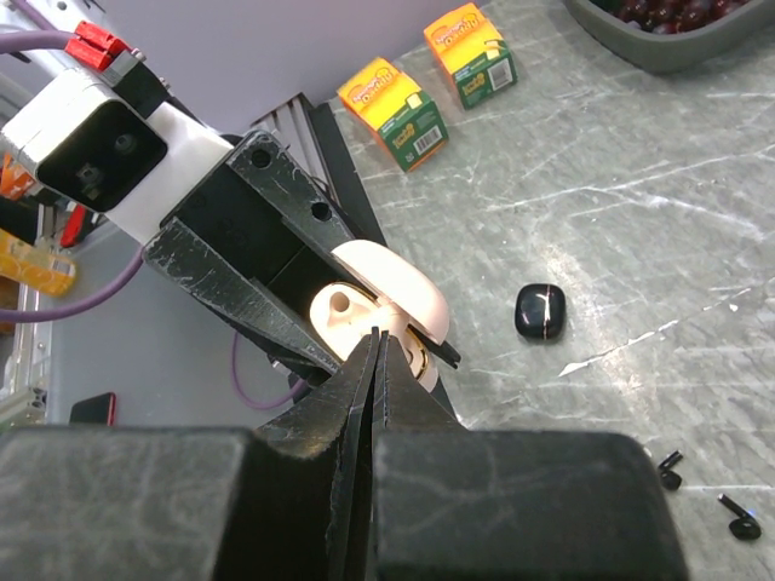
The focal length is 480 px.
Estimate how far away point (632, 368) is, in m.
0.406
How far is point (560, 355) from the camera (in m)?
0.433
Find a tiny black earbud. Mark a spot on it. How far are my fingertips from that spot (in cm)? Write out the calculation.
Where the fingertips would meet: pixel (379, 347), depth ≈ 14.9 cm
Tiny black earbud: pixel (671, 481), depth ≈ 35.8 cm
Forward = object depth − fingertip depth = 35.8 − 14.9 = 20.9 cm
Right of the fingertips ≈ 21.5 cm
Down from the fingertips ≈ 12.9 cm
Straight-line distance = √(forward² + right² + down²) = √(20.9² + 21.5² + 12.9²) = 32.6 cm
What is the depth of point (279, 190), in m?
0.197
